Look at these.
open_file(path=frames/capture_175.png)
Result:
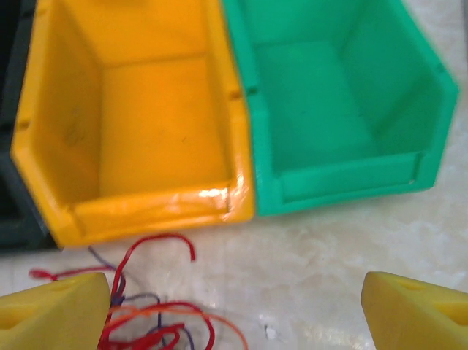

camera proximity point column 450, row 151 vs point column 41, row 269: point column 41, row 269
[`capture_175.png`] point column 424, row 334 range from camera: 65 millimeters
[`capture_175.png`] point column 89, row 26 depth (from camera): 228 millimeters
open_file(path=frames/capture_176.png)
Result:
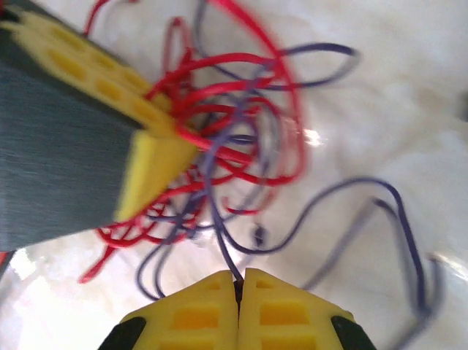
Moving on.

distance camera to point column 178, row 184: 126 millimeters
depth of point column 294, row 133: 110 millimeters
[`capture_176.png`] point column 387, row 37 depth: 96 millimeters
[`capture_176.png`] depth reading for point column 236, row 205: 121 millimeters
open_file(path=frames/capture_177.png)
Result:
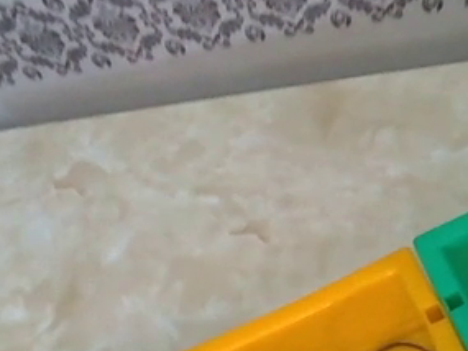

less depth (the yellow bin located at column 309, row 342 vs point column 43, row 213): the yellow bin located at column 309, row 342
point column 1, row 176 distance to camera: 530 millimeters
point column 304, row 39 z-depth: 437 millimeters
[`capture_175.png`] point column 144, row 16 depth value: 232 millimeters
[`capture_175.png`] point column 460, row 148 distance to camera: 233 millimeters
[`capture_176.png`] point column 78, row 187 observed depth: 79 millimeters
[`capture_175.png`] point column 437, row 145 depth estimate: 176 millimeters
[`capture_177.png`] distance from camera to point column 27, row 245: 480 millimeters
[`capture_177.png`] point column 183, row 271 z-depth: 414 millimeters
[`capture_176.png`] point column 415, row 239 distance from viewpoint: 96 millimeters
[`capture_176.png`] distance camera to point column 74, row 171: 75 millimeters
